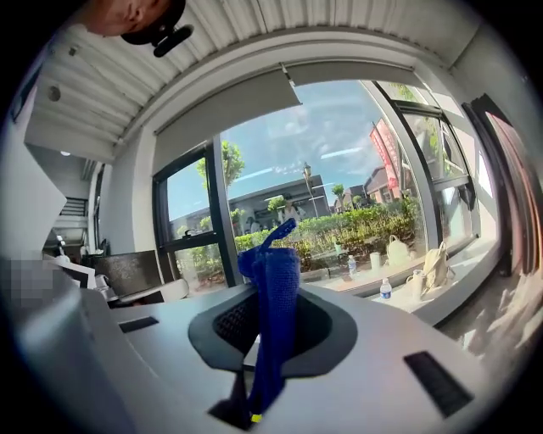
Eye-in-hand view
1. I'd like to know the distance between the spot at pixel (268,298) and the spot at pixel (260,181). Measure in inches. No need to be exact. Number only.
39
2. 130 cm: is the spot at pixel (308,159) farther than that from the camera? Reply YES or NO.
NO.
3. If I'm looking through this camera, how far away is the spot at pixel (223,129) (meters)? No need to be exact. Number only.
0.91
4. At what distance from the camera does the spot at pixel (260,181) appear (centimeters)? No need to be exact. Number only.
101
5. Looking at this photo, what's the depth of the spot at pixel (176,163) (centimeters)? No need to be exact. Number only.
107
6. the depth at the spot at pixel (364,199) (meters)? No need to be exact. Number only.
0.86
